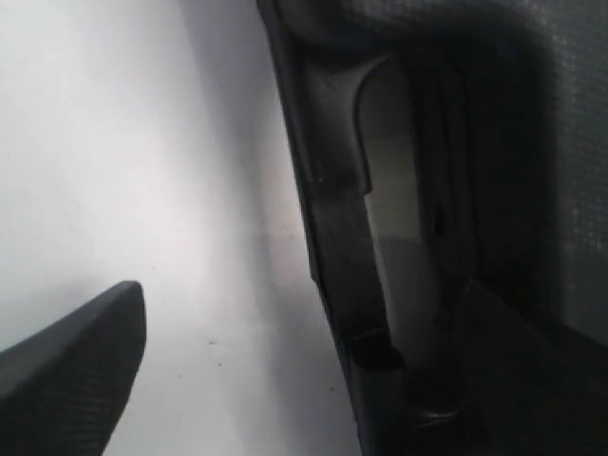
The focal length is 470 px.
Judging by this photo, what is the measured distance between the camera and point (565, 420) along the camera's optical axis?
72 mm

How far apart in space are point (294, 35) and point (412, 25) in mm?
23

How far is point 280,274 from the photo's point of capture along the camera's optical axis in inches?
6.00

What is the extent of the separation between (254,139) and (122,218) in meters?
0.045

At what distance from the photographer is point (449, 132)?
0.389 ft

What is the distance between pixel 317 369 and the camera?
0.167 m

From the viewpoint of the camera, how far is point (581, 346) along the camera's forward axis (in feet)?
0.284

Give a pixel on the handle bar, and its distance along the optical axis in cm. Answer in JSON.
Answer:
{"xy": [332, 229], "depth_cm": 11.2}

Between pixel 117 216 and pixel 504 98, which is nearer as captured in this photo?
pixel 504 98

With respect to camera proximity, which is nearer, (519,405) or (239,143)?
(519,405)

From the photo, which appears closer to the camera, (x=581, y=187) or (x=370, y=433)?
(x=581, y=187)

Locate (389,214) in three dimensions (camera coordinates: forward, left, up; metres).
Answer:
(0.154, -0.029, -0.002)

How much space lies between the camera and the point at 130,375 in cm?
10.2

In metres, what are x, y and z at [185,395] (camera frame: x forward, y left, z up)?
(0.158, 0.039, -0.063)

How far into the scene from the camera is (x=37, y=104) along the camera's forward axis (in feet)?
0.402

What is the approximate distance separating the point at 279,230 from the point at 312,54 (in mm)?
66

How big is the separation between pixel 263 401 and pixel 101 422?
0.087 m

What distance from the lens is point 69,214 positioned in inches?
5.22
